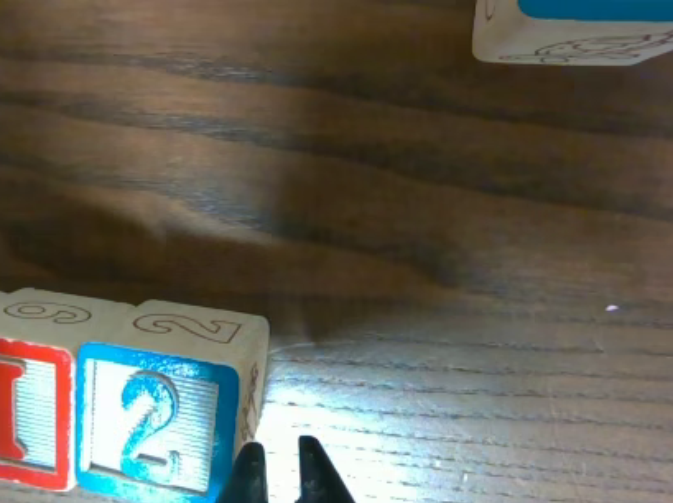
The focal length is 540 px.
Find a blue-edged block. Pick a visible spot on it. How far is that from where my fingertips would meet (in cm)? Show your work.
Where the fingertips would meet: at (265, 489), depth ≈ 9.5 cm
Blue-edged block: at (104, 482), depth ≈ 9.7 cm
Forward = object depth − fingertip depth = 9.7 − 9.5 = 0.2 cm
Right of the fingertips ≈ -2.9 cm
Down from the fingertips ≈ 0.0 cm
Straight-line distance = √(forward² + right² + down²) = √(0.2² + (-2.9)² + 0.0²) = 2.9 cm
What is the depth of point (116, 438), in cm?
9.5
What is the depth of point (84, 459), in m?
0.10
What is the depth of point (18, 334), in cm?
9.6
